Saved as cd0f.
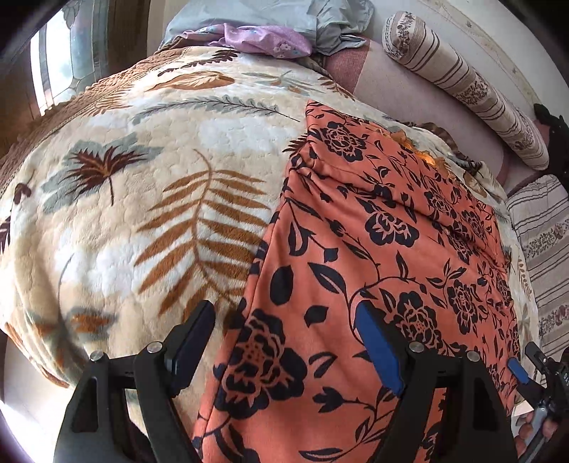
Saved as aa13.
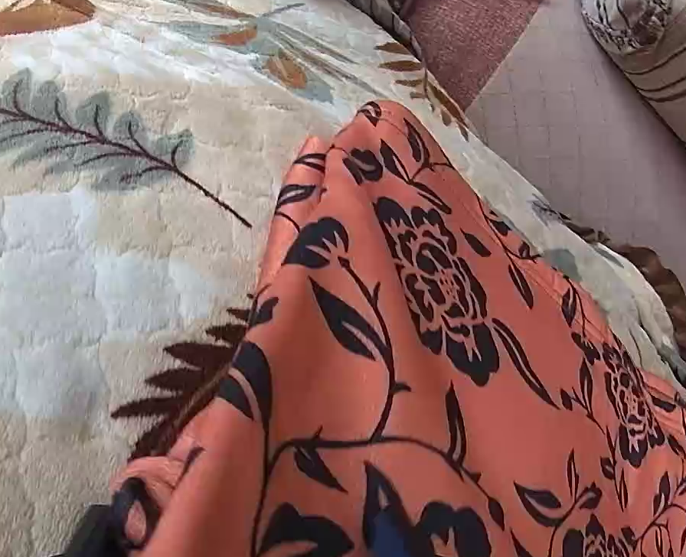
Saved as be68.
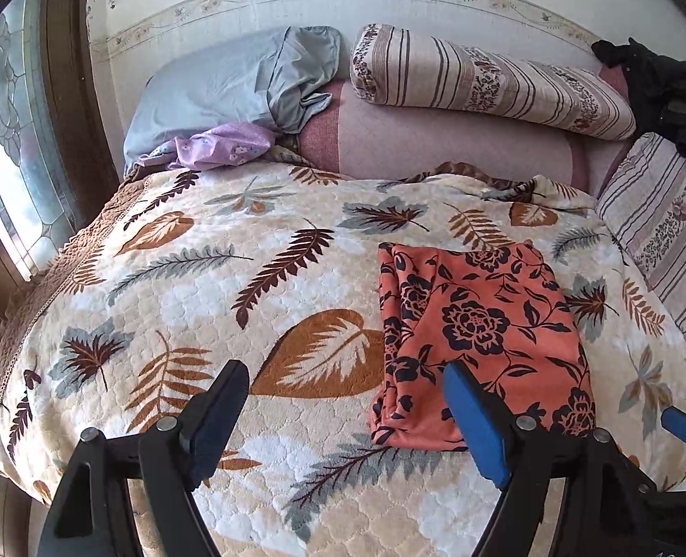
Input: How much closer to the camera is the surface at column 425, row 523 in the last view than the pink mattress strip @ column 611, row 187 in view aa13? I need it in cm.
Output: 27
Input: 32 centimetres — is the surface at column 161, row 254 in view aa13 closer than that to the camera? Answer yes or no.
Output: Yes.
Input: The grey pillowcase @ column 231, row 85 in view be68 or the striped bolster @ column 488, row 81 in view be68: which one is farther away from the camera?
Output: grey pillowcase
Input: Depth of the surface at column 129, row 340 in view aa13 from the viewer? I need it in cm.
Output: 13
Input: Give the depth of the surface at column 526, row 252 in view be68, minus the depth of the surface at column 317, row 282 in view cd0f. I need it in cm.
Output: 19
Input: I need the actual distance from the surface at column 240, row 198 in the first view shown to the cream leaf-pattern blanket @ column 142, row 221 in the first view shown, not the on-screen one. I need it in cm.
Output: 8
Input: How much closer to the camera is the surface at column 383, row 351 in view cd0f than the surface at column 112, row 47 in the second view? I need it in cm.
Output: 13
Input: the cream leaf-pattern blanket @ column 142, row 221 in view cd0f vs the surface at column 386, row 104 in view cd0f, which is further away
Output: surface at column 386, row 104 in view cd0f
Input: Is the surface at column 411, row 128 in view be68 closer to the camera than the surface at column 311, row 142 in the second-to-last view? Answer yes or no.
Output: No.
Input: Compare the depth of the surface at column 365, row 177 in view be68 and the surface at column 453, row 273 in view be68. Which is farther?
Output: surface at column 365, row 177 in view be68
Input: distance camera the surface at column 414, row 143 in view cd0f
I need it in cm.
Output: 40
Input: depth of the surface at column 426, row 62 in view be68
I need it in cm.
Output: 42
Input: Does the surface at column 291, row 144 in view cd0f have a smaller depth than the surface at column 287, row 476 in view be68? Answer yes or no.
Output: No.
